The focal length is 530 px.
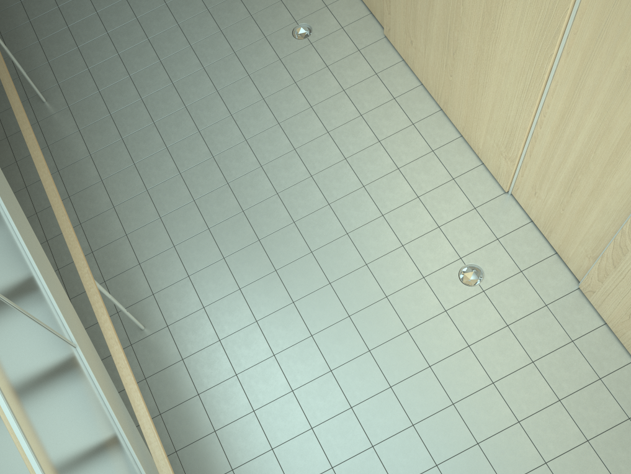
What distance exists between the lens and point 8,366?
2.06 m

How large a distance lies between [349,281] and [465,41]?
5.96 feet

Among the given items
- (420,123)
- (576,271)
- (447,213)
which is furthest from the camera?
(420,123)

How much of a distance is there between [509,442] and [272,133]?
3273 mm

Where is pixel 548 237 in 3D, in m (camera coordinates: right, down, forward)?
(1.75, 0.01, 4.13)

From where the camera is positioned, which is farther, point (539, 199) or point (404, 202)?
point (404, 202)

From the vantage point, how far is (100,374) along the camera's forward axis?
295 cm

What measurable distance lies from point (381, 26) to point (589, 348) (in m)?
3.47

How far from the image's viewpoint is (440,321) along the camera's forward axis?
3.92 m

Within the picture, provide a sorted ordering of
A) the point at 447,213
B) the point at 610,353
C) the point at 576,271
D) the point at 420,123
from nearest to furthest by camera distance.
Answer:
the point at 610,353, the point at 576,271, the point at 447,213, the point at 420,123

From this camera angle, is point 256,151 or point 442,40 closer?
point 442,40

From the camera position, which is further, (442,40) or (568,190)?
(442,40)

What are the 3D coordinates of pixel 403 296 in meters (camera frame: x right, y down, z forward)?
(0.67, 0.44, 4.06)

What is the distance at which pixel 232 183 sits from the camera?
190 inches

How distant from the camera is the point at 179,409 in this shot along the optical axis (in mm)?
3781

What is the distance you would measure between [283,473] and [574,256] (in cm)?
260

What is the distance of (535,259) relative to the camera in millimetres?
4097

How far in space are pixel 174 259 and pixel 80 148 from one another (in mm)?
1562

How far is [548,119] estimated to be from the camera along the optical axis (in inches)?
146

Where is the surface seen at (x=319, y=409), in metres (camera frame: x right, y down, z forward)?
(0.03, 1.21, 3.65)

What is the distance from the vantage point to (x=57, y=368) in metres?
2.49

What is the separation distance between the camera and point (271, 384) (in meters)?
3.80

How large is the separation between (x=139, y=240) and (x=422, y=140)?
2.51 m
